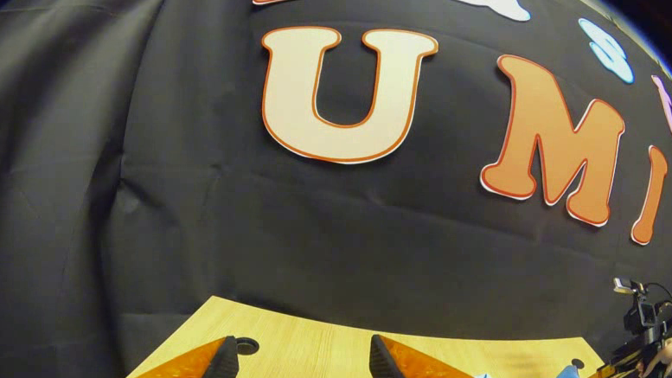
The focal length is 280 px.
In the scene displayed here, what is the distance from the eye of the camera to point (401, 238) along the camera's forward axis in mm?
507

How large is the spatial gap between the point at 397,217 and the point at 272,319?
0.363m

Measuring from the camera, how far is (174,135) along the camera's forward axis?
0.489m

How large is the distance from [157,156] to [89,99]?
0.216 m

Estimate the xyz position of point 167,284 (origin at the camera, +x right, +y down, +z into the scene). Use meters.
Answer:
(-0.385, 0.235, 0.510)

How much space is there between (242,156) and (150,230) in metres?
0.271

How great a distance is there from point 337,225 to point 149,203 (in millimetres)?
401

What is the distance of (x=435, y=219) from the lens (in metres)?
0.492

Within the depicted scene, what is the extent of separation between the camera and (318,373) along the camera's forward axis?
0.379 metres

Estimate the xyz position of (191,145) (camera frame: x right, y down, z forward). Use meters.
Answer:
(-0.289, -0.111, 0.505)

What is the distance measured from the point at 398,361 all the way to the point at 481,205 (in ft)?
1.482

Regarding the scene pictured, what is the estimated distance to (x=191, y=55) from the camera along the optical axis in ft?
1.563

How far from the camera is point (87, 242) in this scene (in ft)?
1.233

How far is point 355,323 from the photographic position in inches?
20.88

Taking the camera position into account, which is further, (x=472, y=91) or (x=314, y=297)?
(x=314, y=297)

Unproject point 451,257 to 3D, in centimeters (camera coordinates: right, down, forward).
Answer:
(23.1, 14.3, 49.8)

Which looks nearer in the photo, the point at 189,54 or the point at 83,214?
the point at 83,214

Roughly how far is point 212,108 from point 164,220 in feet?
0.940

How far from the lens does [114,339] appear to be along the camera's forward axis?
400mm

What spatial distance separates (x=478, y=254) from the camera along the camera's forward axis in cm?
49.2
